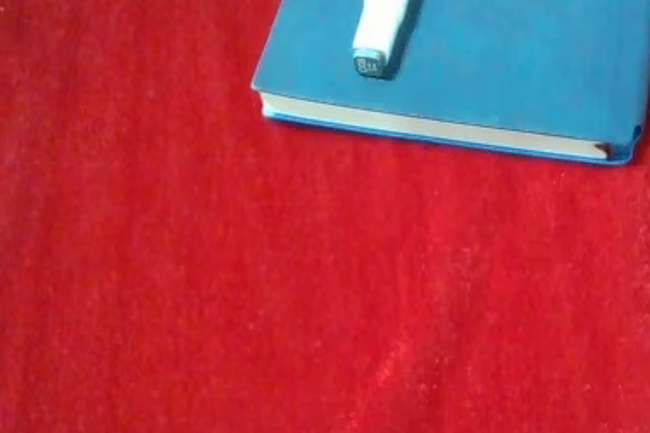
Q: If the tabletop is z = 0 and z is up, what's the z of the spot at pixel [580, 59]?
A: Its height is 1.5 centimeters.
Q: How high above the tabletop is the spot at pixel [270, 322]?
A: It's 0.0 centimeters up.
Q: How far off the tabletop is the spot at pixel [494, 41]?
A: Its height is 1.6 centimeters.
